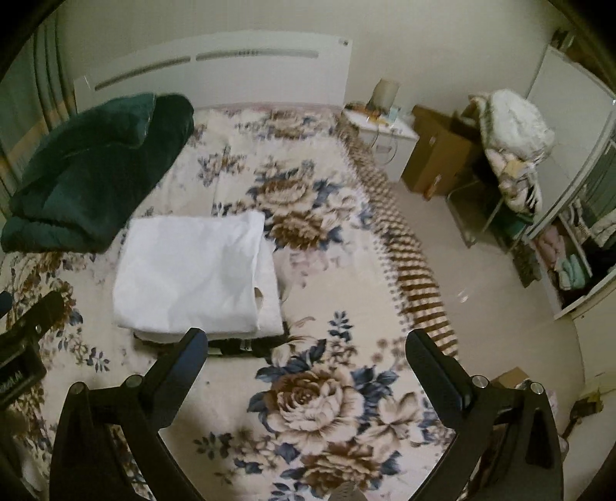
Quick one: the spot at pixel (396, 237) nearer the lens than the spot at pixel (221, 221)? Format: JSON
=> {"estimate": false}
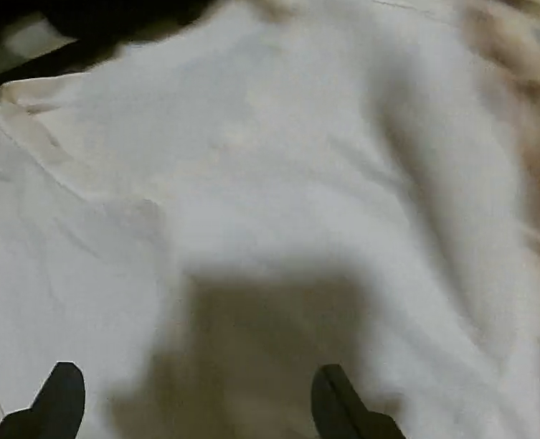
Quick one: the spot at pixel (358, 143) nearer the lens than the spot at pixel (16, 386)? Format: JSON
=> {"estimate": true}
